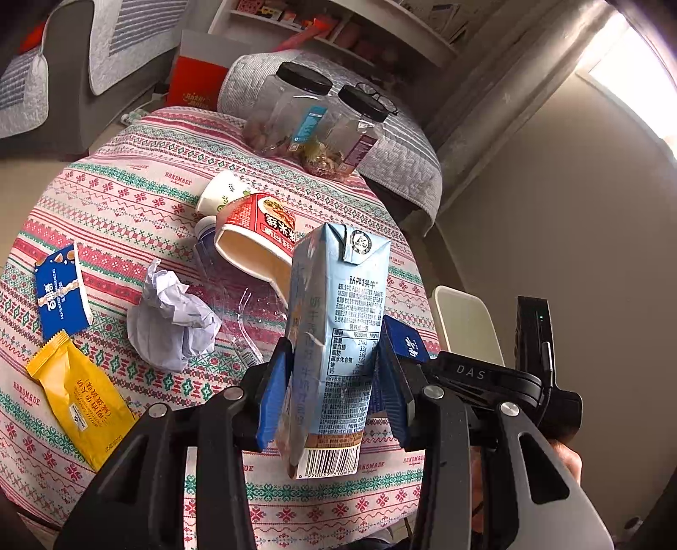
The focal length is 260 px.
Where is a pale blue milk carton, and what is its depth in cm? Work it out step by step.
Position in the image: (334, 339)
Edges: (293, 348), (373, 357)
Size in the image = √((373 − 293)² + (357 − 348)²) = 81 px
Real size ≈ 3.5 cm
Depth = focal length × real size / size in the image = 260 × 3.5 / 81 = 11.2 cm
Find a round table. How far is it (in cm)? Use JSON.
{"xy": [127, 178], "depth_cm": 24.7}
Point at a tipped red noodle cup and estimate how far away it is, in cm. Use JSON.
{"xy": [258, 237], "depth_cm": 18.1}
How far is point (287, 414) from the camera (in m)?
0.112
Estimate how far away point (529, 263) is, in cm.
68.9
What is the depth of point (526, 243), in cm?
70.4
